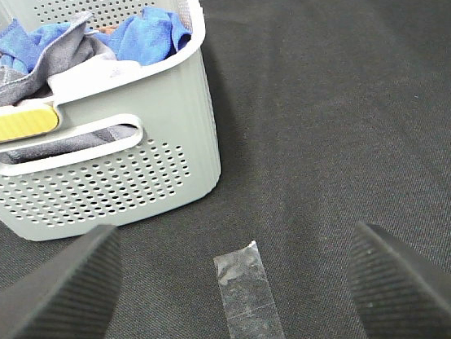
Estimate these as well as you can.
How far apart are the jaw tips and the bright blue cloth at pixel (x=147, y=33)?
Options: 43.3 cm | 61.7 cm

43.3 cm

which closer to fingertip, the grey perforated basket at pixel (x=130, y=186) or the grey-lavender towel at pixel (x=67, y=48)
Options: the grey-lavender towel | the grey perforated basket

the grey perforated basket

